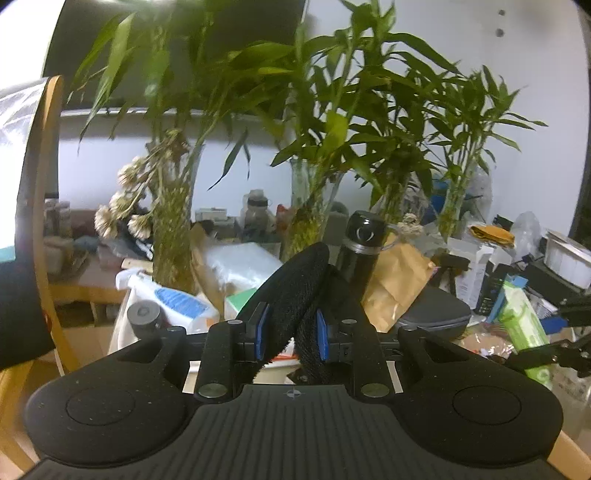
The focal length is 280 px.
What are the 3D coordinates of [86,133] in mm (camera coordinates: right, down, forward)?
(-766, -419, 740)

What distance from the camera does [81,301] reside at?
66.0 centimetres

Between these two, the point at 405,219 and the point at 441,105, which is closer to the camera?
the point at 405,219

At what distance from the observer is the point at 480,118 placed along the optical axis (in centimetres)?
56.3

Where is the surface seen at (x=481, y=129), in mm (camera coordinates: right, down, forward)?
(518, -323, 572)

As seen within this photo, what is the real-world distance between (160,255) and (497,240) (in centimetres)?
95.4

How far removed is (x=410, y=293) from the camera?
45.6 centimetres

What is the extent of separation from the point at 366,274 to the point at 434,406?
389mm

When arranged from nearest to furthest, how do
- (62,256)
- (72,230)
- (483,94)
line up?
(483,94) < (62,256) < (72,230)

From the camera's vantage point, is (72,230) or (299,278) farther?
(72,230)

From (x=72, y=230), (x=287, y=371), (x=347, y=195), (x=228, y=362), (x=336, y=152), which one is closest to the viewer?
(x=228, y=362)

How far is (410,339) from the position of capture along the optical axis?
83 mm

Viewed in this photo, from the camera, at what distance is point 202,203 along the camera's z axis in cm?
97.0

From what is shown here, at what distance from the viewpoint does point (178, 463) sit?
3.6cm

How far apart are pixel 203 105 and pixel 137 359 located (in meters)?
0.437

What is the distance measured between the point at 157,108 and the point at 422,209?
3.320 ft

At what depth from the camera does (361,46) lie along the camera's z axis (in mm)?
383

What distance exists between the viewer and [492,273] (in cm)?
57.6

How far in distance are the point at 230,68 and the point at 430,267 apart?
17.41 inches

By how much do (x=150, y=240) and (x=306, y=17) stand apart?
990mm

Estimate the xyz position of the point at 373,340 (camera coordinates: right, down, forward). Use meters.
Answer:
(0.026, 0.031, 0.083)

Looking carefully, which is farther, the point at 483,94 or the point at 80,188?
the point at 80,188

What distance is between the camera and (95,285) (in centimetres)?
59.6
